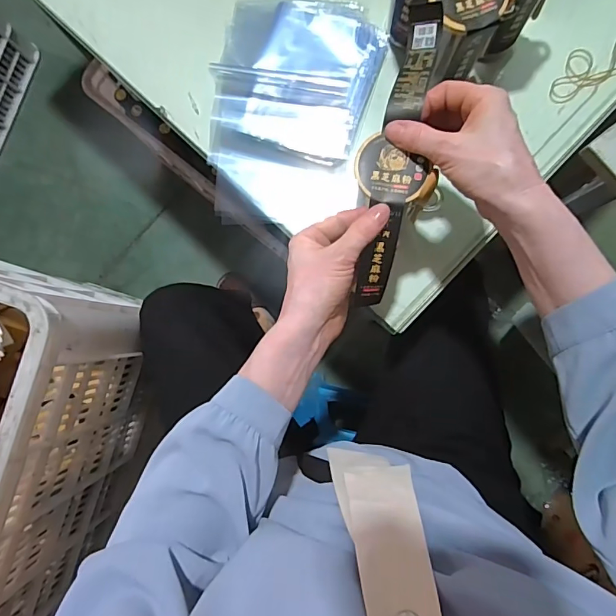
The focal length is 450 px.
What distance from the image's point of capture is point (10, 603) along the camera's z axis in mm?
524

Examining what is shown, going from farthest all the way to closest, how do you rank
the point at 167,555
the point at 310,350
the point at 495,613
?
1. the point at 310,350
2. the point at 167,555
3. the point at 495,613

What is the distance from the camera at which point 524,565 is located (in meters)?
0.291

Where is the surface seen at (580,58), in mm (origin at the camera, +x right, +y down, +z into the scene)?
(304, -278, 507)

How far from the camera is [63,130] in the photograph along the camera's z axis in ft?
3.863

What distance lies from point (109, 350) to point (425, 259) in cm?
41.8

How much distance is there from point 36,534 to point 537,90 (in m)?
0.793

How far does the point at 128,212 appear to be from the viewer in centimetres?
114.6

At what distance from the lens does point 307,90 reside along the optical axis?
1.704 feet

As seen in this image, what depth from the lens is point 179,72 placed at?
54.2cm

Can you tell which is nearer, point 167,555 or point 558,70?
point 167,555

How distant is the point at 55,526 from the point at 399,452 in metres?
0.460

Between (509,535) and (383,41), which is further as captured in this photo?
(383,41)

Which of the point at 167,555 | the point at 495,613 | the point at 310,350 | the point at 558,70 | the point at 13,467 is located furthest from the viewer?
the point at 558,70

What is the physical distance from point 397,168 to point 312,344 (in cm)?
16.9

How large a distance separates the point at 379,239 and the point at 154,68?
14.54 inches

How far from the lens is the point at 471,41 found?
416 mm

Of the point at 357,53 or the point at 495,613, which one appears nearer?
the point at 495,613

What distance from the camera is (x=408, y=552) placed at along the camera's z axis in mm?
293

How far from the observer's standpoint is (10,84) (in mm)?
1124

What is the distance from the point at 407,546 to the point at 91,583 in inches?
8.71

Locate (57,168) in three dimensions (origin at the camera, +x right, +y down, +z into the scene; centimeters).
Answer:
(-68.4, -38.1, 120.4)

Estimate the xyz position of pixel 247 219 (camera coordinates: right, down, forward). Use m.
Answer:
(-0.073, -0.106, 0.533)
